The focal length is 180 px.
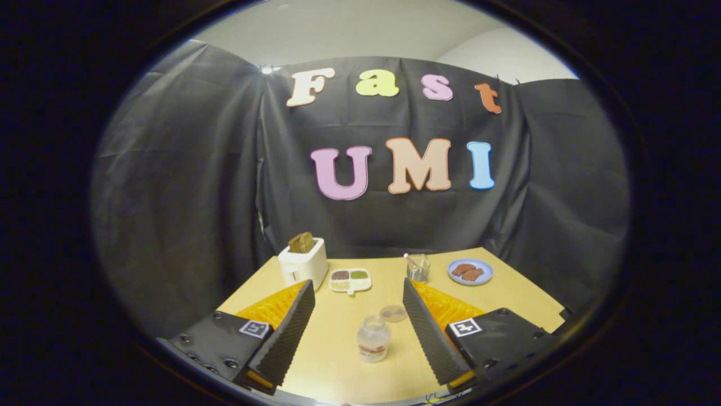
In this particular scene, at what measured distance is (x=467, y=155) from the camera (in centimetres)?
88.8

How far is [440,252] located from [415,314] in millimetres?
989

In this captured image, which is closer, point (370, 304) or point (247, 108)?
point (370, 304)

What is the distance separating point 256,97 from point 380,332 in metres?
1.326

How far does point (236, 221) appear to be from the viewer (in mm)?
768

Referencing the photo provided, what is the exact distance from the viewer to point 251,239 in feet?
2.754

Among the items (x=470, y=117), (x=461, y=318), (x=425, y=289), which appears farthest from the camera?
(x=470, y=117)

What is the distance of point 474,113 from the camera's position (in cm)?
83.9

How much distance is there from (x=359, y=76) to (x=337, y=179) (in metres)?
0.725

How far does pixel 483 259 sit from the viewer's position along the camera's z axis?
732mm

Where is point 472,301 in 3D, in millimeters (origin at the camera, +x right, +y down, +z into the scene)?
(353, 344, 460)

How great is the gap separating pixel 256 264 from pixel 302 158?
710 mm

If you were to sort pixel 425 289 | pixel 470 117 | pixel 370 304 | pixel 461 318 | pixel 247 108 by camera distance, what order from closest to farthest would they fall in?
pixel 461 318 < pixel 425 289 < pixel 370 304 < pixel 247 108 < pixel 470 117

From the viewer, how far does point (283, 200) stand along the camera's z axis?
3.010 feet

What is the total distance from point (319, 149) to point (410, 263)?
0.751m

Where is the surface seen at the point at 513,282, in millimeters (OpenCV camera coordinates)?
(591, 329, 498)

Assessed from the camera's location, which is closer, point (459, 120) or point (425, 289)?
point (425, 289)

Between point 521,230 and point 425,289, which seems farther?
point 521,230

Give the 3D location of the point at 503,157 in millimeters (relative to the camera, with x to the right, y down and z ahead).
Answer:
(874, -385, 878)

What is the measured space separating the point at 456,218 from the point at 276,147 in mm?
1094

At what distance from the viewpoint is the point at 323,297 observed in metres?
0.537

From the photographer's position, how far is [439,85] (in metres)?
0.805

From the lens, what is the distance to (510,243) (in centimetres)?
92.6
